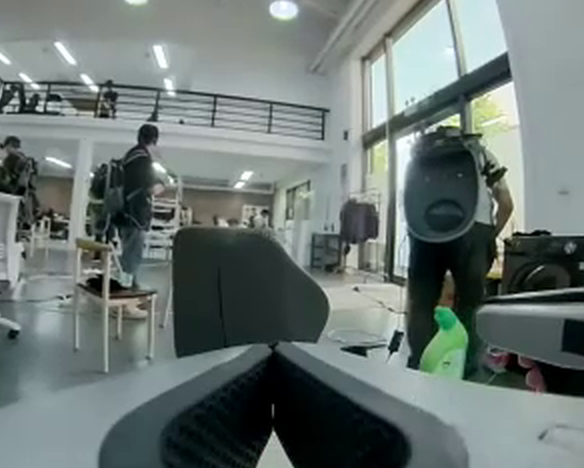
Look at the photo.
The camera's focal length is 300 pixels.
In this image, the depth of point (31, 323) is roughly 1.69 metres.
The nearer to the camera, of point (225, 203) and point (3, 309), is point (3, 309).
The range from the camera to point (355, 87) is 5.30 metres.
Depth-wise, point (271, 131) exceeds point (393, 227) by 1.27 metres.
